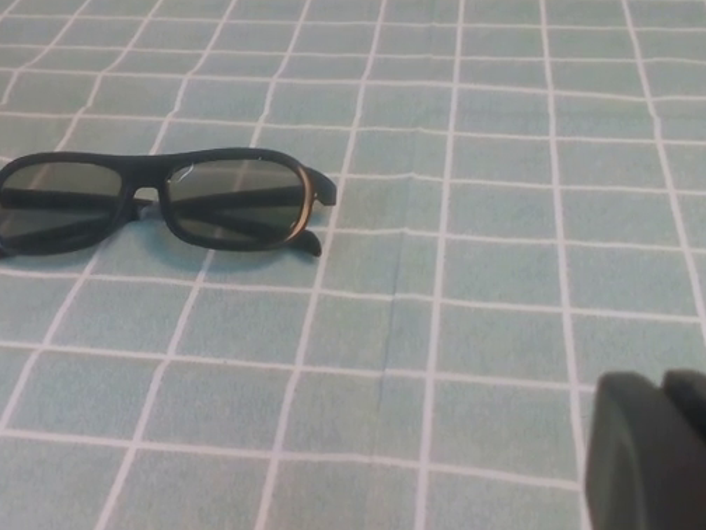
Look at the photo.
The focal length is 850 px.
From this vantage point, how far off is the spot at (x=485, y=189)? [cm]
39.3 cm
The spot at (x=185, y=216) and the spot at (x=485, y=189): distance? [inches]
5.4 in
